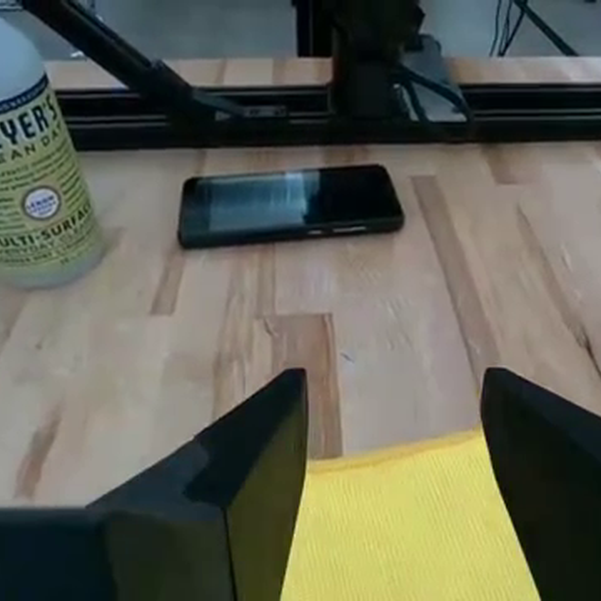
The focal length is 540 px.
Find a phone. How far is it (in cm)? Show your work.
Location: (316, 202)
Edges: (180, 213), (397, 198)
Size in the image = sqrt((397 - 180)^2 + (213 - 198)^2) = 218 px
True size: about 14.9 cm
Depth = focal length * true size / size in the image = 540 * 14.9 / 218 = 36.9 cm
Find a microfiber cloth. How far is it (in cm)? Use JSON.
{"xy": [406, 535], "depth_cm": 21.5}
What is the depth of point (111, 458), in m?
0.24
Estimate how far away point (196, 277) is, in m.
0.33
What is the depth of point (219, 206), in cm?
37.0
